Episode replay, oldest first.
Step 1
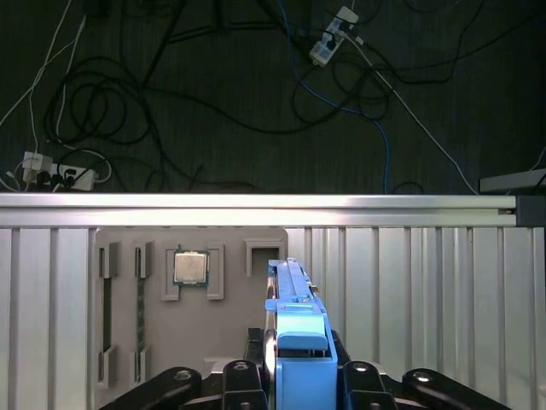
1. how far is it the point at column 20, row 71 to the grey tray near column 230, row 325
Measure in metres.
About 1.321 meters
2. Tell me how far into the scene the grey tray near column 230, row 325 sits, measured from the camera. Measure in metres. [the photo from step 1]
About 0.366 meters
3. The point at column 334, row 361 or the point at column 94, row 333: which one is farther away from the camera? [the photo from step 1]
The point at column 94, row 333
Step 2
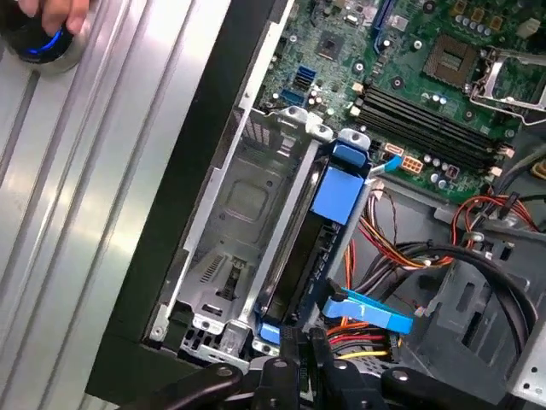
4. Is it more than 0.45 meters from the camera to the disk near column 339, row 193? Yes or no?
No
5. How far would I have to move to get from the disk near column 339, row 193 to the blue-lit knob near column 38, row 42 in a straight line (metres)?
About 0.305 meters
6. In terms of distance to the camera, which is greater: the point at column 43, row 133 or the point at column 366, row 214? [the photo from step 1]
The point at column 43, row 133
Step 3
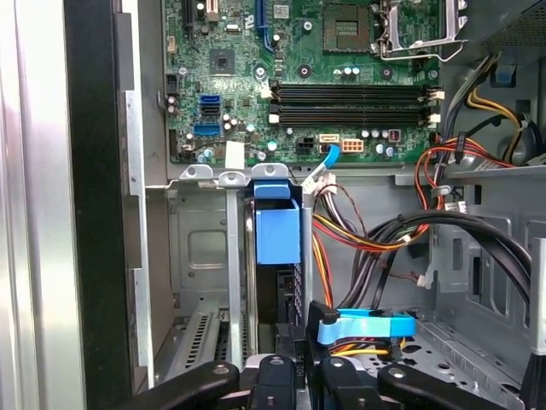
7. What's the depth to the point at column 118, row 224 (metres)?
About 0.143 meters
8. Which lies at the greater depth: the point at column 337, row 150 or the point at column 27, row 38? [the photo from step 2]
The point at column 27, row 38
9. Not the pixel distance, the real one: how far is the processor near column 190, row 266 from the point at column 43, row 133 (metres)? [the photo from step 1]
About 1.139 meters
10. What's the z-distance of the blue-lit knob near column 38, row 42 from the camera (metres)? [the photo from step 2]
About 0.298 meters
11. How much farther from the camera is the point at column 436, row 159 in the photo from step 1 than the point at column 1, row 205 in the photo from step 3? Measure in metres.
0.988 meters
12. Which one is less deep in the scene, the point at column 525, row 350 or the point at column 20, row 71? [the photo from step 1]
The point at column 525, row 350
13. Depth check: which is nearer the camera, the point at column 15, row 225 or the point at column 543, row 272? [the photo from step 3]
The point at column 543, row 272
